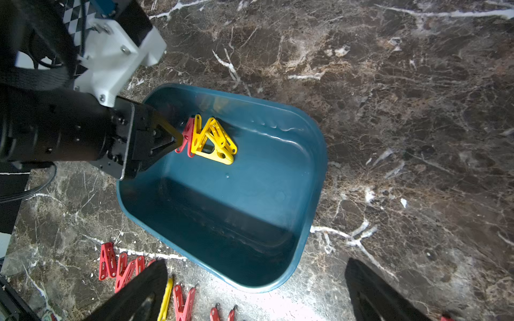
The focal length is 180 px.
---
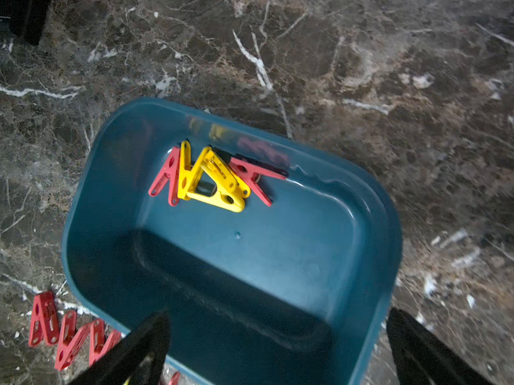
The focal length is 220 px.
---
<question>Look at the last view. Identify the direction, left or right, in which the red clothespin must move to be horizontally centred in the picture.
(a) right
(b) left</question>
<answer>(a) right</answer>
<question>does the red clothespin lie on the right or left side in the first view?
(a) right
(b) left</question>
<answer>(b) left</answer>
